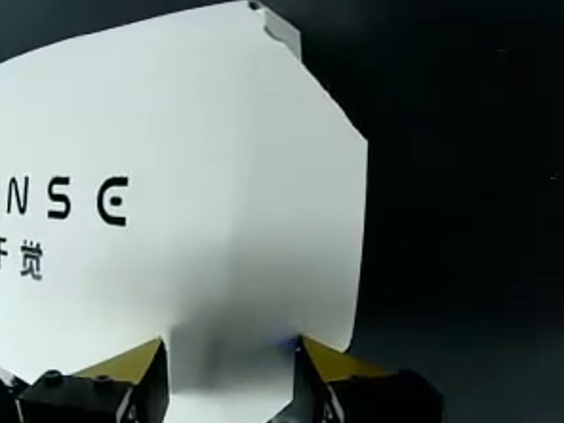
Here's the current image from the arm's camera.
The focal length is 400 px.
Query: Estimate how far from the lens the spot at pixel (x=4, y=267) is.
A. 5.7 inches
B. 12.2 inches
Result: A
Query: Could you tell me how far apart the spot at pixel (x=223, y=6) and the spot at pixel (x=35, y=368) really are?
A. 6.4 inches
B. 2.2 inches
C. 3.7 inches
D. 1.3 inches
Result: A
Query: Which of the spot at pixel (x=35, y=368) and the spot at pixel (x=292, y=334) is at the greater distance from the camera?
A. the spot at pixel (x=292, y=334)
B. the spot at pixel (x=35, y=368)
Result: B
Query: What's the range from the camera to the spot at pixel (x=119, y=29)?
A. 4.8 inches
B. 2.6 inches
Result: A
